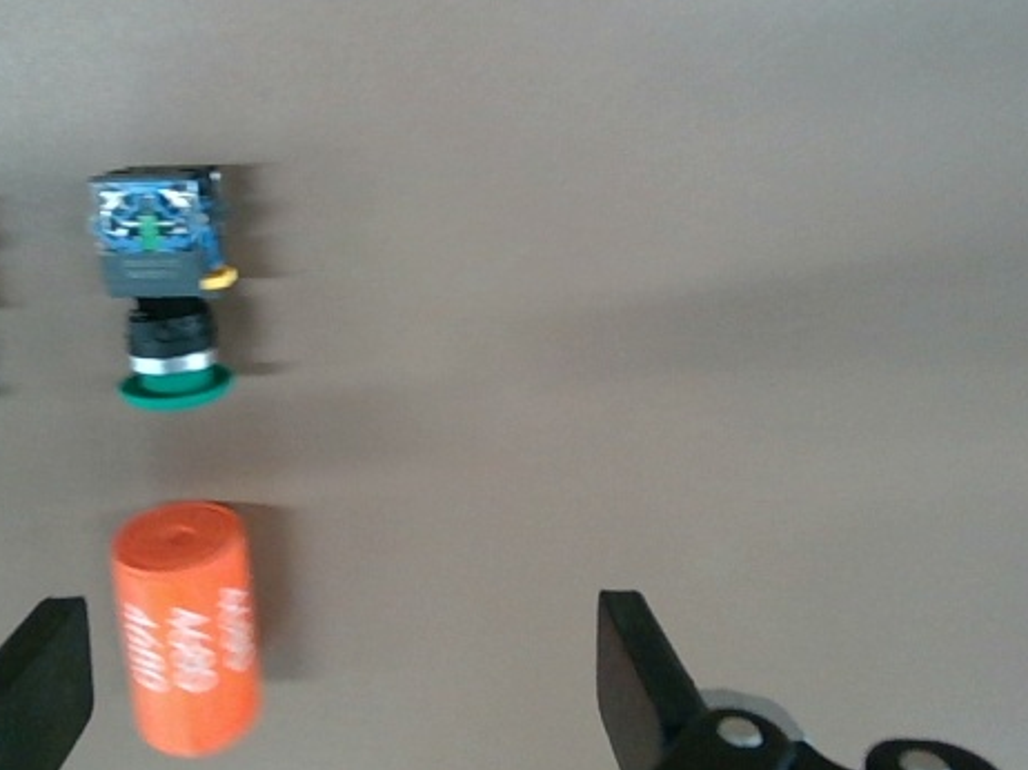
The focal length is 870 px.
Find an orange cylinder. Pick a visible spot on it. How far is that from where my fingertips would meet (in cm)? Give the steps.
Where the fingertips would meet: at (349, 613), depth ≈ 16.4 cm
Orange cylinder: at (181, 555), depth ≈ 30.1 cm
Forward = object depth − fingertip depth = 30.1 − 16.4 = 13.7 cm
Right of the fingertips ≈ -6.7 cm
Down from the fingertips ≈ 3.2 cm
Straight-line distance = √(forward² + right² + down²) = √(13.7² + (-6.7)² + 3.2²) = 15.6 cm
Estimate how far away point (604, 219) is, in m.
0.287
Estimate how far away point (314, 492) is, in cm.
32.5
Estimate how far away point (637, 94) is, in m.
0.275
